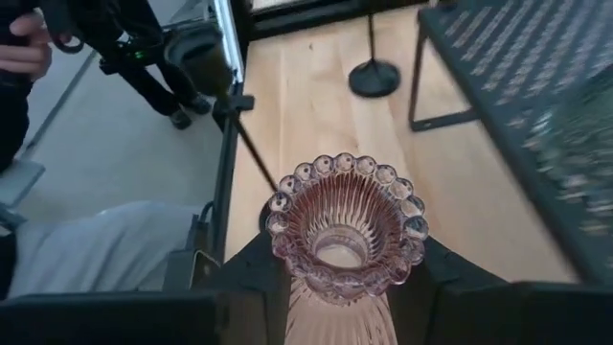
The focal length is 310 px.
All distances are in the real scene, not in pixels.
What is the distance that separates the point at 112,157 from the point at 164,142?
0.326m

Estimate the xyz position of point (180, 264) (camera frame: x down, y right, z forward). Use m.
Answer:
(0.074, -0.101, 0.252)

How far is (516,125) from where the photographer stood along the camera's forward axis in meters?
0.167

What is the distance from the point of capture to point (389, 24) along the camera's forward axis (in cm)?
48.3

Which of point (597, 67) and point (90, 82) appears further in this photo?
point (90, 82)

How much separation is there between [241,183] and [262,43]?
289 millimetres

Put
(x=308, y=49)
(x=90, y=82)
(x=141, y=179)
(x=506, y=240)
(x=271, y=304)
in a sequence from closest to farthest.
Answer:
(x=271, y=304), (x=506, y=240), (x=308, y=49), (x=141, y=179), (x=90, y=82)

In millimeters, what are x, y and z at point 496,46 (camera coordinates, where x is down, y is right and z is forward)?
(-86, 129, 207)

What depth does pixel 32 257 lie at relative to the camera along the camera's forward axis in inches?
22.45

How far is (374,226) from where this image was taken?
3.33 inches

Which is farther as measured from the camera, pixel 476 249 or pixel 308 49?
pixel 308 49

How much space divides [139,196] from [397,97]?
152.4cm

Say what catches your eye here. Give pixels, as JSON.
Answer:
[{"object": "upright brownish glass holder", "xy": [342, 228]}]

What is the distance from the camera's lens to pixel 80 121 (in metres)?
2.079

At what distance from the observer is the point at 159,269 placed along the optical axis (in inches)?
23.87

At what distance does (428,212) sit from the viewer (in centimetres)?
29.2

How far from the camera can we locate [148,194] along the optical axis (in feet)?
5.110

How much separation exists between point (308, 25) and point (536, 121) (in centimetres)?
43.8
